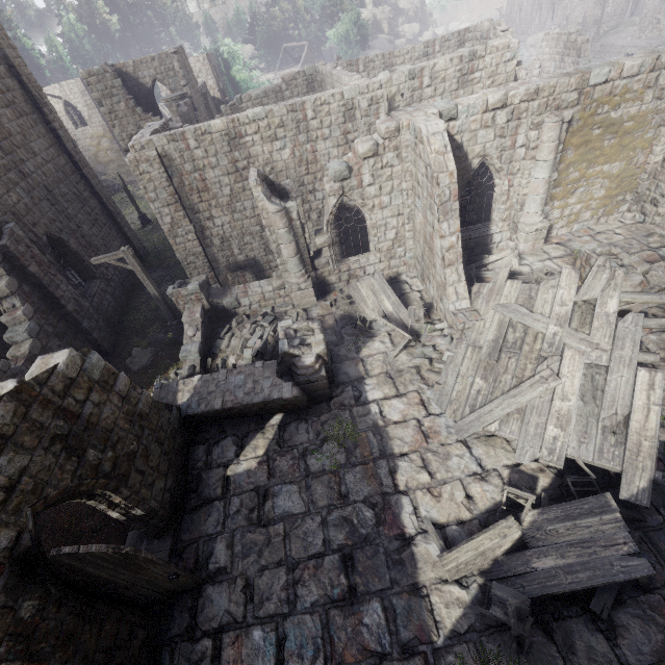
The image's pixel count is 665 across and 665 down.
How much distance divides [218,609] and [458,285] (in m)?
11.0

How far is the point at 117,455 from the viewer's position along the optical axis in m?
7.49

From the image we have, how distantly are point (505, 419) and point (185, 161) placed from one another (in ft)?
50.4

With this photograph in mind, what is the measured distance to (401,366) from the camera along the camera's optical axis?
37.0 ft

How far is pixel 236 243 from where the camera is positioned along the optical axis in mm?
16737

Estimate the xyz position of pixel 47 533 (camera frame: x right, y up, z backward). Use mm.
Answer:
(-8529, -6012, -9981)

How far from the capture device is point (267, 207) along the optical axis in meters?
11.8

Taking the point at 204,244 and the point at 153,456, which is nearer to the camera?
the point at 153,456

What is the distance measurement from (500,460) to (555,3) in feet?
288

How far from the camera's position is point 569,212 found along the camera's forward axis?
14.3 meters

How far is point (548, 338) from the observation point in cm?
929

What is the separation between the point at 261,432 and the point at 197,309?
6306 millimetres

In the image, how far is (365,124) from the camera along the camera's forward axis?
14.1 metres

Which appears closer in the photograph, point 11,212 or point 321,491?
point 321,491

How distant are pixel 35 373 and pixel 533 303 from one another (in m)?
12.7

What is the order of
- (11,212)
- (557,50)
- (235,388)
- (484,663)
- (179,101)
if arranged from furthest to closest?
(557,50) > (179,101) > (11,212) > (235,388) > (484,663)

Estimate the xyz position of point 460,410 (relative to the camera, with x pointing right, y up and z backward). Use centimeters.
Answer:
(368, -225, -957)

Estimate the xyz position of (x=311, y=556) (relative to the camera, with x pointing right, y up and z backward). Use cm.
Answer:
(-48, -522, -776)

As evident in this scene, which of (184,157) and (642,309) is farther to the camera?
(184,157)

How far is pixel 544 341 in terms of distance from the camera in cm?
930

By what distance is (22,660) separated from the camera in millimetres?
4747

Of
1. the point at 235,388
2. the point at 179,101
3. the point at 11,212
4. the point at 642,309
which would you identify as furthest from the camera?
the point at 179,101

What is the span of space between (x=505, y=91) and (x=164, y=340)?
16.6 metres
